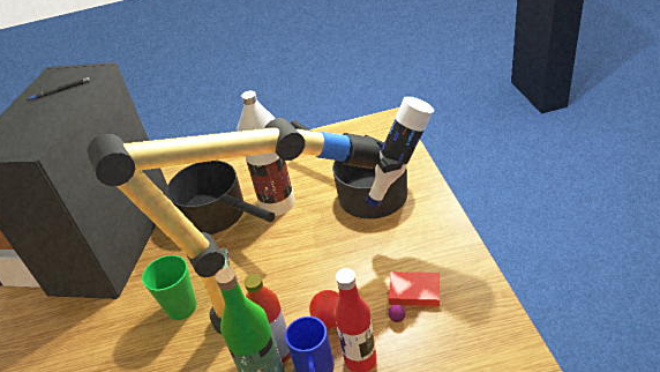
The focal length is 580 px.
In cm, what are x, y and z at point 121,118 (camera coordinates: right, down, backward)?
(-46.1, -14.9, -127.0)

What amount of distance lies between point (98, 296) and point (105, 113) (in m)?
0.398

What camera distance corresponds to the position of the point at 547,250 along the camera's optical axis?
2344mm

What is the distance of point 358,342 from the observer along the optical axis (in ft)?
3.202

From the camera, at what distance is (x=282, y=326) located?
3.362 ft

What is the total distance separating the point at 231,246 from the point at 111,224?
0.267m

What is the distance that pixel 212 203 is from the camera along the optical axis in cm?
131.0

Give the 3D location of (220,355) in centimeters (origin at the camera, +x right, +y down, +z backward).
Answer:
(-21.0, 32.5, -110.4)

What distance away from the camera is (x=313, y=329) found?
104.0 centimetres

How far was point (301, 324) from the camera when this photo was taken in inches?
40.44

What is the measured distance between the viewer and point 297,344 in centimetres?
104.9

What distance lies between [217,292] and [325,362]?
23.9cm

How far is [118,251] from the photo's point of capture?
1.249 m

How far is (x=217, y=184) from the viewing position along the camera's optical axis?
4.839 feet

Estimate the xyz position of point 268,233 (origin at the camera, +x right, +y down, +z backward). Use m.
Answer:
(-0.144, 0.111, -1.340)
